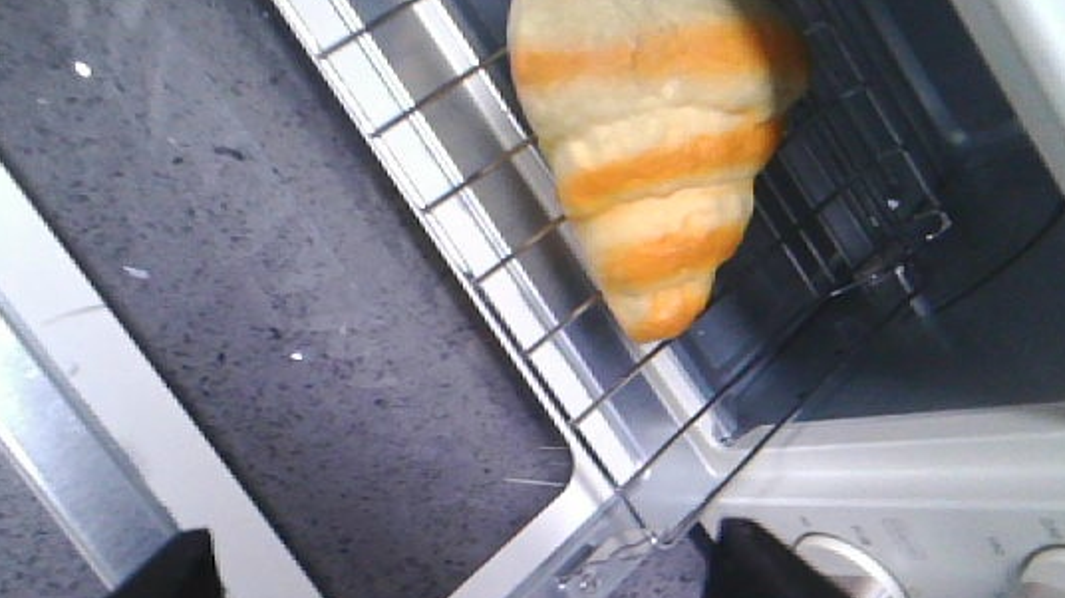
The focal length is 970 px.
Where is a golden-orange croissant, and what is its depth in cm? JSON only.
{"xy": [660, 66], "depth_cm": 22.7}
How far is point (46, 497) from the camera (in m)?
0.237
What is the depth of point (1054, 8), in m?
0.168
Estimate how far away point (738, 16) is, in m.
0.230
